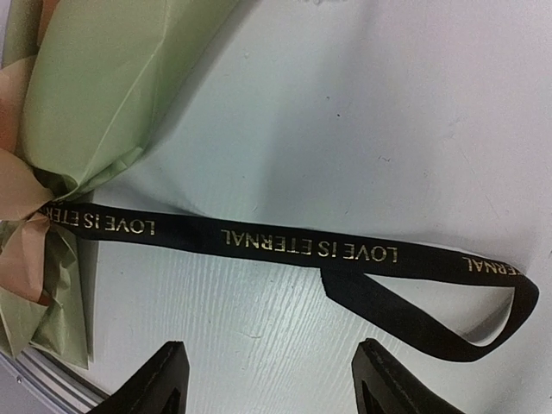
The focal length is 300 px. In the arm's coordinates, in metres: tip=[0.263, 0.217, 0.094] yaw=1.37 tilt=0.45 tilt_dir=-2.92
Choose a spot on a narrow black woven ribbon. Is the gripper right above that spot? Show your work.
Narrow black woven ribbon: pixel (341, 256)
Going straight down, the gripper lands at: (302, 277)
Offset right in the image: about 0.024 m
Offset up in the image: about 0.016 m
Image right, in the arm's axes = (cos(yaw), sin(yaw)) = (cos(1.37), sin(1.37)) = (0.199, 0.980)
Image up, in the arm's axes = (-sin(yaw), cos(yaw)) = (-0.980, 0.199)
Move = offset right * image right + offset up * image up = 0.024 * (0.199, 0.980) + 0.016 * (-0.980, 0.199) = (-0.011, 0.027) m
Target = tip + move = (0.263, 0.217) + (-0.011, 0.027) = (0.252, 0.244) m
Distance to move = sqrt((-0.011)^2 + 0.027^2) = 0.029 m
Lined up (within 0.02 m)? 0.029 >= 0.02, so no
